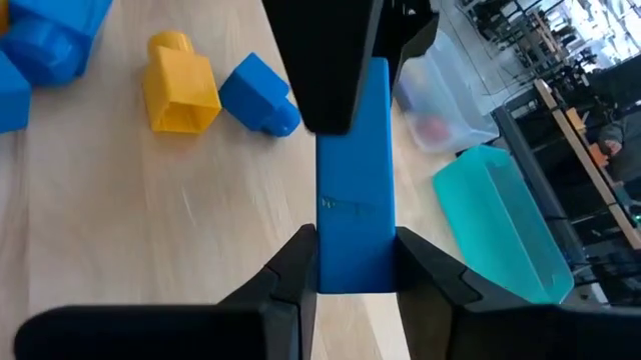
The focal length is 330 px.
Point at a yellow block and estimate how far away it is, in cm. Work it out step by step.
Position in the image: (178, 84)
Opposite edges: (168, 31), (189, 132)
Apparent size = sqrt((189 - 168)^2 + (132 - 31)^2) = 103 px
Physical size: about 6.0 cm
Distance from the camera = focal length * physical size / apparent size = 330 * 6.0 / 103 = 19.2 cm
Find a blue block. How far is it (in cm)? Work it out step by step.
Position in the image: (355, 178)
Opposite edges: (316, 177), (391, 175)
Apparent size = sqrt((391 - 316)^2 + (177 - 175)^2) = 75 px
Physical size: about 2.3 cm
Distance from the camera = focal length * physical size / apparent size = 330 * 2.3 / 75 = 10.1 cm
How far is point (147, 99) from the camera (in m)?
0.192
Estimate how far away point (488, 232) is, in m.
0.352
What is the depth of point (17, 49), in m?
0.141
